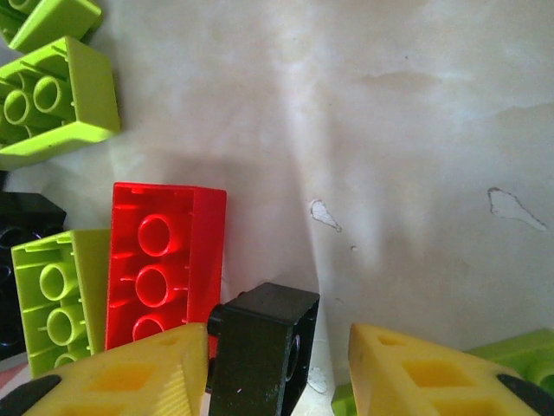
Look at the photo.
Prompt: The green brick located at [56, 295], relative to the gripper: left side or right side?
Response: Left for the green brick located at [56, 295].

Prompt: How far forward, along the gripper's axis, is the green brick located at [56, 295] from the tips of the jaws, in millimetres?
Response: 28 millimetres.

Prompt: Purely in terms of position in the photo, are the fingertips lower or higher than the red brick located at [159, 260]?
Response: The fingertips are lower in the photo.

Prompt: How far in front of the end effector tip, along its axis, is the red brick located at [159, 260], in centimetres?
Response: 2.6 centimetres ahead.

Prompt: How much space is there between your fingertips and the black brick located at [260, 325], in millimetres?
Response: Estimated at 11 millimetres.

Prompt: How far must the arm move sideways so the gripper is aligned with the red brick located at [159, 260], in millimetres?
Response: For the red brick located at [159, 260]: 39 millimetres to the left.

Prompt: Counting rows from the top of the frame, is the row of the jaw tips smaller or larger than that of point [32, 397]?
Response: The row number is smaller for the jaw tips.

